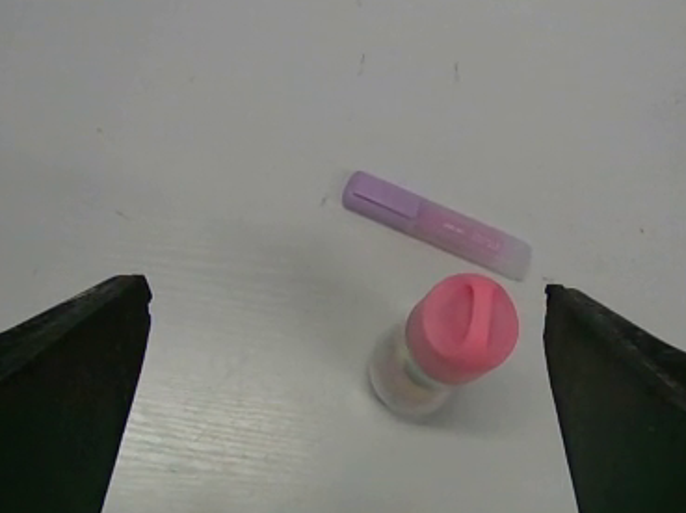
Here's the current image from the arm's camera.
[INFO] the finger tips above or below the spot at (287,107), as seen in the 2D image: Below.
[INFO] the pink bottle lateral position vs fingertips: 40 mm right.
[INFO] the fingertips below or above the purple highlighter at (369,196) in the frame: Below.
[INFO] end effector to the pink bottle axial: 66 mm.
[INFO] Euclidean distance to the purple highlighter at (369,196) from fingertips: 285 mm.
